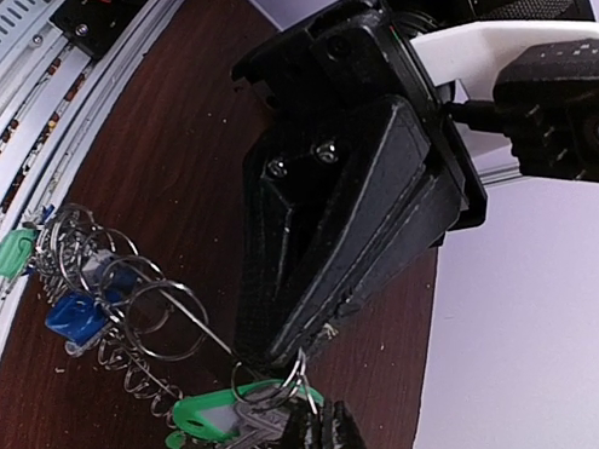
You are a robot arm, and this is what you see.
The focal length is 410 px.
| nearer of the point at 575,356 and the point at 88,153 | point at 88,153 |
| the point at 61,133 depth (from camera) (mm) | 321 |
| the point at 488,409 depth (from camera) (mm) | 640 |
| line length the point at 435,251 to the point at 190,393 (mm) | 623 |
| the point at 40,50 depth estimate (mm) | 304 |
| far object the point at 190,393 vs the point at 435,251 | point at 435,251 |
